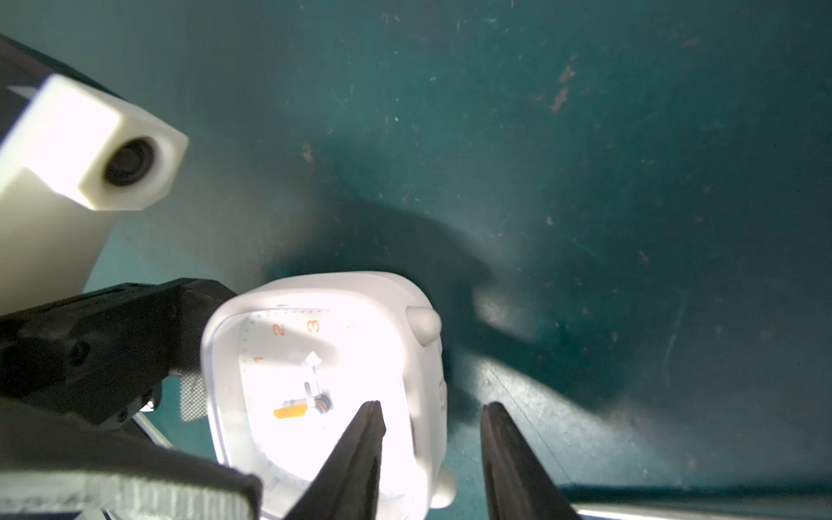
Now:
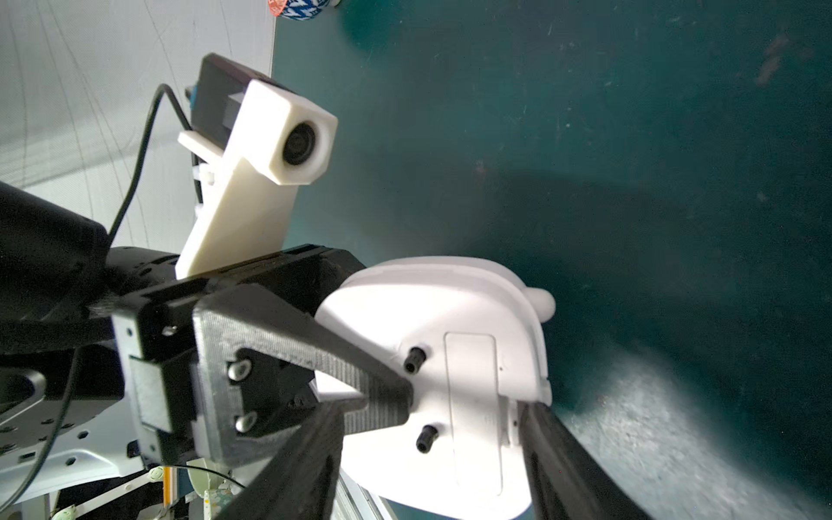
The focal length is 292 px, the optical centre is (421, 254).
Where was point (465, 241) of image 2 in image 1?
[301, 241]
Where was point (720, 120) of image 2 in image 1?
[524, 142]
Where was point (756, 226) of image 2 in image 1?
[544, 248]
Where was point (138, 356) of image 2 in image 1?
out of view
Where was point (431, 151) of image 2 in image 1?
[251, 122]
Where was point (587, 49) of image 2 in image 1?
[414, 31]
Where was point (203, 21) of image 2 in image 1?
out of view
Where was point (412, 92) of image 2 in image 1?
[217, 31]
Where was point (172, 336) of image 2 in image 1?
moved
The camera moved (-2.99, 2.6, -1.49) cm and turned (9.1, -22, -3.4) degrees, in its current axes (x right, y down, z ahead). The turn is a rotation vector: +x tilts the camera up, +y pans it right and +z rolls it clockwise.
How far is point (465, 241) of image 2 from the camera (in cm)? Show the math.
Same point in image 1: (301, 241)
Lens distortion: small
Without the rotation = (301, 241) rotated by (-9.1, 22, 3.4) degrees = (419, 284)
Disparity in x = 419 - 465 = -46 px
Pixels from centre = 419 - 421 = -2 px
Depth = (focal length * move right - pixels from centre * move ahead) / disparity = (292 * (-2.99) - (-2) * (-1.49)) / (-46) = (-873.08 - 2.98) / (-46) = -876.06 / (-46) = 19.0 cm
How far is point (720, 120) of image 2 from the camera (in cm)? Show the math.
Same point in image 1: (524, 142)
Lens distortion: small, but non-square pixels can throw off triangulation
Depth by eye: about 10.6 cm
